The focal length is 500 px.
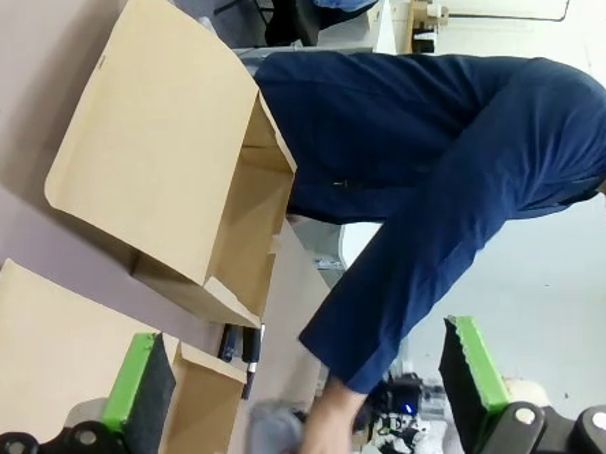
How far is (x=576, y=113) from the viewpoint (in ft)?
1.94

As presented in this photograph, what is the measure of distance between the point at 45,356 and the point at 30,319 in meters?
0.03

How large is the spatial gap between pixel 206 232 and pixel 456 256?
290 millimetres

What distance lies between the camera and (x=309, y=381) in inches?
46.72

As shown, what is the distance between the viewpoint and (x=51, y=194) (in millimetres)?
328

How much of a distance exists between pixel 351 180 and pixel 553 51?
3357 millimetres

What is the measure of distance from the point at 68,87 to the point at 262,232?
0.35 meters

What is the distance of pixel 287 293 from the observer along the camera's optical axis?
38.41 inches

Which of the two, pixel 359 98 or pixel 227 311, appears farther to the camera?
pixel 359 98

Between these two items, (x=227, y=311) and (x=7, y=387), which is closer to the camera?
(x=7, y=387)

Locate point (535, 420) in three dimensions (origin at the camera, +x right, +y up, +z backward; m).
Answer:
(0.052, -0.044, -0.097)

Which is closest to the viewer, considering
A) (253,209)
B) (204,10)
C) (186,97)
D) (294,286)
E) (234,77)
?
(186,97)

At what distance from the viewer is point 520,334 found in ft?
12.78

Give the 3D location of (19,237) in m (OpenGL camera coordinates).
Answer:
(-0.225, -0.011, -0.350)

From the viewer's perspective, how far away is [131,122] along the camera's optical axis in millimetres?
392

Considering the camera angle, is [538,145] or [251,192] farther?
[251,192]

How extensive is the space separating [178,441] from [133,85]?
1.462ft

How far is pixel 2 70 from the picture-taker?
0.31 metres

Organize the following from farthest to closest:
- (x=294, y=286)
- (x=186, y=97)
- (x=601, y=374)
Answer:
1. (x=601, y=374)
2. (x=294, y=286)
3. (x=186, y=97)

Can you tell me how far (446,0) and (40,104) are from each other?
3729 millimetres

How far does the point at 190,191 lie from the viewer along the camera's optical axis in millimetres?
451

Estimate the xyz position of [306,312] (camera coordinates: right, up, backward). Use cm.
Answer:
(0.8, -19.4, -110.8)

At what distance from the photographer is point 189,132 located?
448 millimetres
